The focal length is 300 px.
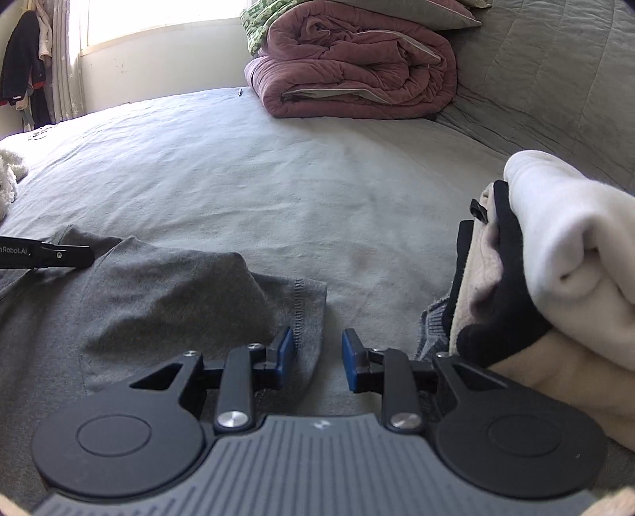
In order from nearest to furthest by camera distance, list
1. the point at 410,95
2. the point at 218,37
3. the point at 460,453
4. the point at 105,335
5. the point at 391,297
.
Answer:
1. the point at 460,453
2. the point at 105,335
3. the point at 391,297
4. the point at 410,95
5. the point at 218,37

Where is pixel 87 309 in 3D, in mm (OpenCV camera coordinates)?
(-159, 32, 155)

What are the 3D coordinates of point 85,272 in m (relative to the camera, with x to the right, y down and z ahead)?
(-0.193, 0.008, 0.186)

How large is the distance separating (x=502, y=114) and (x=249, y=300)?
2.267ft

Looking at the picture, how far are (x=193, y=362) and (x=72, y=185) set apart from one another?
44.0 centimetres

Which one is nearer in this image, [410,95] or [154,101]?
[410,95]

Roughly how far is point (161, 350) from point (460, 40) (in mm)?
938

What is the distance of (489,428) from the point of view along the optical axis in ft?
0.160

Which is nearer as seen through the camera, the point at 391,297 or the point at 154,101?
the point at 391,297

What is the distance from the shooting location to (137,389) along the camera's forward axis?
6.1cm

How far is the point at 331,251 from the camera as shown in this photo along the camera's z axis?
23.1 cm

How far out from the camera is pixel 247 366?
0.273ft

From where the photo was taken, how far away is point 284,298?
0.559 feet

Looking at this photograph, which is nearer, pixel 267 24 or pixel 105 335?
pixel 105 335

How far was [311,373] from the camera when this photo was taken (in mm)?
146

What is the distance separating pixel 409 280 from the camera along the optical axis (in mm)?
213

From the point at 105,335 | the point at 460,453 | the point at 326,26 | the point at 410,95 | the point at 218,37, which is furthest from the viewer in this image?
the point at 218,37

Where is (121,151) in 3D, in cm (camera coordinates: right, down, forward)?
(-36.9, -20.7, 42.9)

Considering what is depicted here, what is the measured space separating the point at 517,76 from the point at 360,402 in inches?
28.65

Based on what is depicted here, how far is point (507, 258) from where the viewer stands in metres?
0.106

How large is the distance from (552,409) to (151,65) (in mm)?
2537

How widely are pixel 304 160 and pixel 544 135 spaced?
0.493 meters

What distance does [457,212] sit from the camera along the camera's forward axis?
295 millimetres
